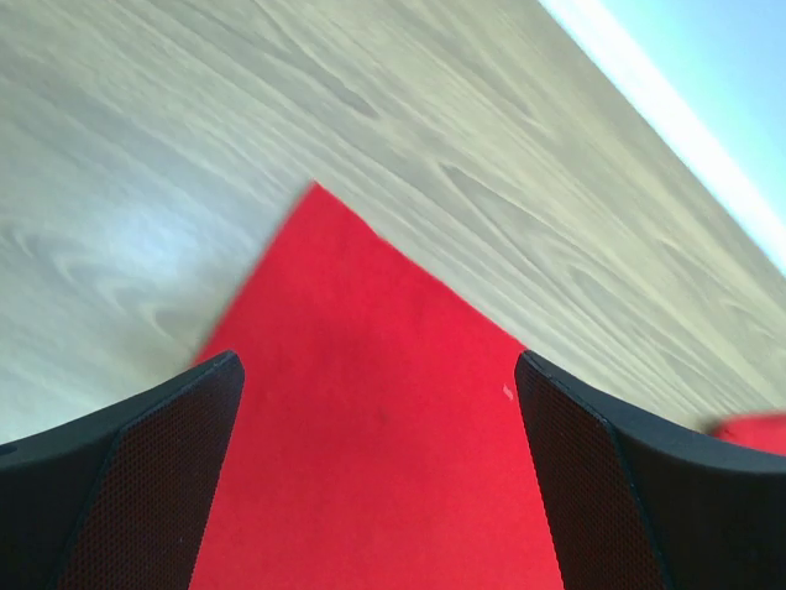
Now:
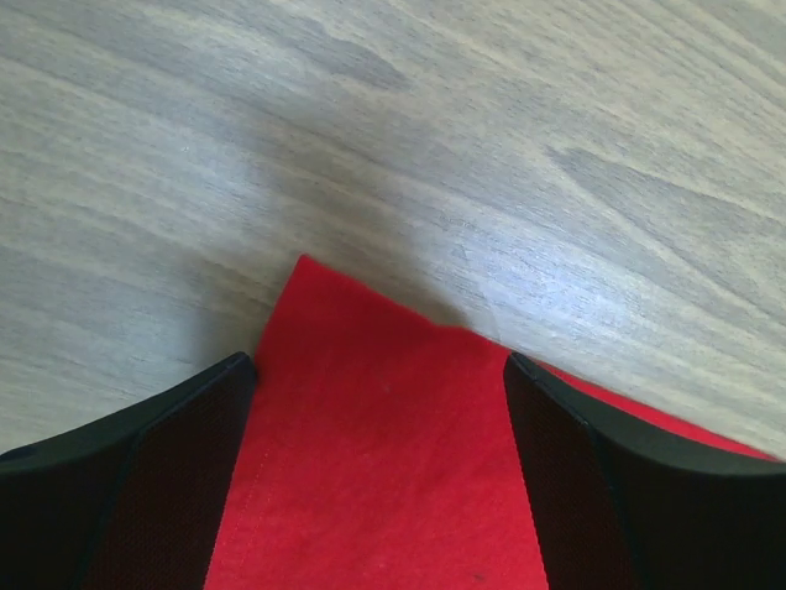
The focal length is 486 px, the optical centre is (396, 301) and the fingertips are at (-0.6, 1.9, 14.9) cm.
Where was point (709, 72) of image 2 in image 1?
[516, 148]
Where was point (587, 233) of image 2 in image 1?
[457, 211]
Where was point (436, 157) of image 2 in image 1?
[386, 153]
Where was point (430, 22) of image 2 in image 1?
[392, 94]
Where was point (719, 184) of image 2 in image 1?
[523, 203]
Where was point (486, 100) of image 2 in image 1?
[413, 134]
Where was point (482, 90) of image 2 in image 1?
[412, 129]
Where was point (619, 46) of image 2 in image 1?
[475, 126]
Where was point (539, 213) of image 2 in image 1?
[434, 194]
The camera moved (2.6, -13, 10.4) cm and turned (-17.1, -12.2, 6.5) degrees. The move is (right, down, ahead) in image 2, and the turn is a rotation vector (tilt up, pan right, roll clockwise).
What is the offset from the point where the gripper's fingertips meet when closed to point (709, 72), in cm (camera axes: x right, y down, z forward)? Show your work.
Same point in image 1: (516, 148)
Lens distortion: small
With the camera's turn undone = (516, 148) rotated by (17.1, 12.2, -6.5) degrees = (633, -81)
Shift in y = -81 - 72 = -153 px
Pixels from centre = -81 - 301 = -382 px
Depth = (focal length · move down - pixels from centre · move ahead) / shift = (486 · (-13) - (-382) · 10.4) / (-153) = (-6318 - (-3972.8)) / (-153) = -2345.2 / (-153) = 15.3 cm
Right of the camera ≈ 10.0 cm
Down from the camera ≈ -7.4 cm
From the fingertips = (right, down, depth) - fingertips = (10.0, -7.4, 15.3) - (-0.6, 1.9, 14.9) = (10.6, -9.3, 0.4) cm
Is that point where the fingertips would close? no
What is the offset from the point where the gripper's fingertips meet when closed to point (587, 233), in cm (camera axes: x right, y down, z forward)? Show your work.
Same point in image 1: (457, 211)
Lens distortion: small
With the camera's turn undone = (457, 211) rotated by (17.1, 12.2, -6.5) degrees = (559, 23)
Shift in y = 23 - 233 = -210 px
Pixels from centre = 23 - 301 = -278 px
Depth = (focal length · move down - pixels from centre · move ahead) / shift = (486 · (-13) - (-278) · 10.4) / (-210) = (-6318 - (-2891.2)) / (-210) = -3426.8 / (-210) = 16.3 cm
Right of the camera = (x - centre x) · depth / focal length = (587 - 396) · 16.3 / 486 = 6.4 cm
Down from the camera = (y - centre y) · depth / focal length = (233 - 301) · 16.3 / 486 = -2.3 cm
From the fingertips = (right, down, depth) - fingertips = (6.4, -2.3, 16.3) - (-0.6, 1.9, 14.9) = (7.0, -4.2, 1.4) cm
Is that point where the fingertips would close? no
